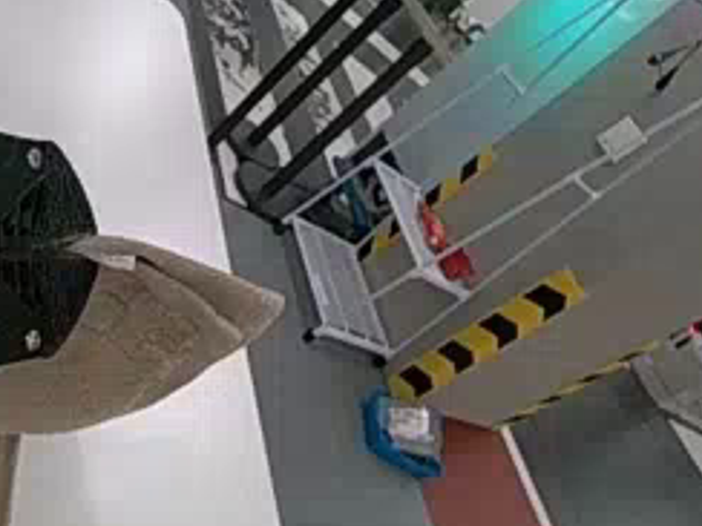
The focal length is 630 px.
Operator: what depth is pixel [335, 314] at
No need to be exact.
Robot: roughly 2.29 m
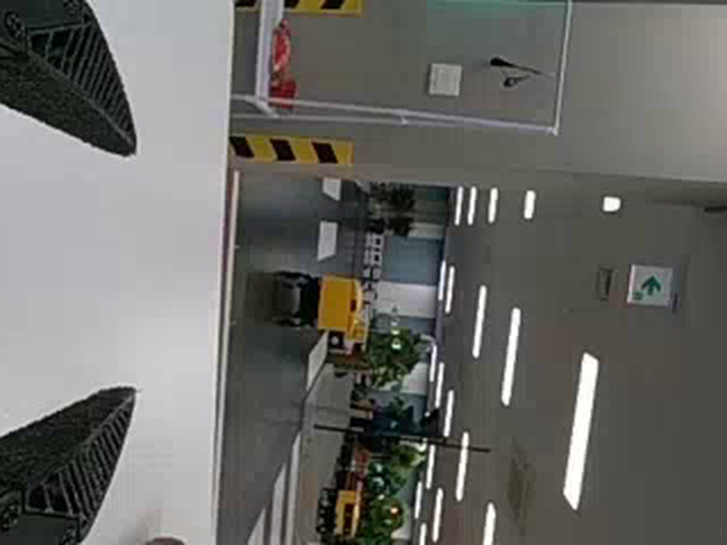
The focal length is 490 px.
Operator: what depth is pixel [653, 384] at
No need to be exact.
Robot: roughly 3.21 m
